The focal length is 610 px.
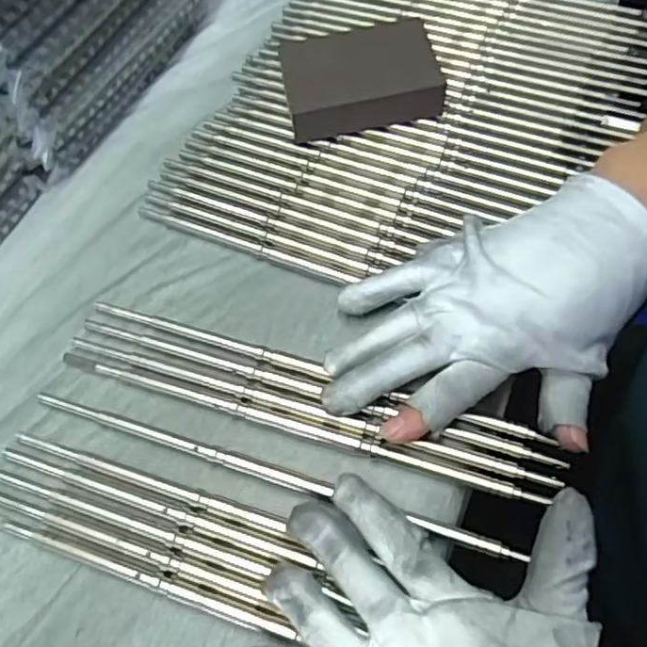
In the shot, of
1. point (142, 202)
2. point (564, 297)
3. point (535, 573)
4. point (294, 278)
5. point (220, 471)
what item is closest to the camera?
point (535, 573)

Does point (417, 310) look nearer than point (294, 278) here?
Yes

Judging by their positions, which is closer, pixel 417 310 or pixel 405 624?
pixel 405 624

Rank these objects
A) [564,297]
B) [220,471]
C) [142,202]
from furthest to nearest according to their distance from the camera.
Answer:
1. [142,202]
2. [220,471]
3. [564,297]

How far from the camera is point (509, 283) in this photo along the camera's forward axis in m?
0.28

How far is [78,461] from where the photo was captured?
305mm

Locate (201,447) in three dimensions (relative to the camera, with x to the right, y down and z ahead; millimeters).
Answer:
(-61, 62, 301)

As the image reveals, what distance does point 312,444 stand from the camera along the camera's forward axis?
30.2 centimetres

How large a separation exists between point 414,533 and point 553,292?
4.74 inches

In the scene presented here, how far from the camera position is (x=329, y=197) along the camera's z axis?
373mm

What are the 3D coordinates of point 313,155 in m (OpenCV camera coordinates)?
(-0.007, -0.108, 0.392)

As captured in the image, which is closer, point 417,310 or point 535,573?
point 535,573

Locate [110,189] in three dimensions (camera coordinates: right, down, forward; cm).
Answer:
(-14.1, -8.8, 40.0)

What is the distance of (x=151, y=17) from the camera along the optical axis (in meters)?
0.41

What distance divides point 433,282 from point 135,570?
7.82 inches

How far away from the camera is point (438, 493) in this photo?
0.29 meters

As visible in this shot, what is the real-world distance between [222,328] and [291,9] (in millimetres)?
278

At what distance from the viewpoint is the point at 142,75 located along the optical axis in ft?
1.45

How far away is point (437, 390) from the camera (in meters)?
0.28

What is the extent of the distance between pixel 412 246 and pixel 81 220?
0.21 m

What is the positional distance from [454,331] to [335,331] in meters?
0.07

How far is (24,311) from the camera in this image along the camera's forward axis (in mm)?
358

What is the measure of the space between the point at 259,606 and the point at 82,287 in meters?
0.21
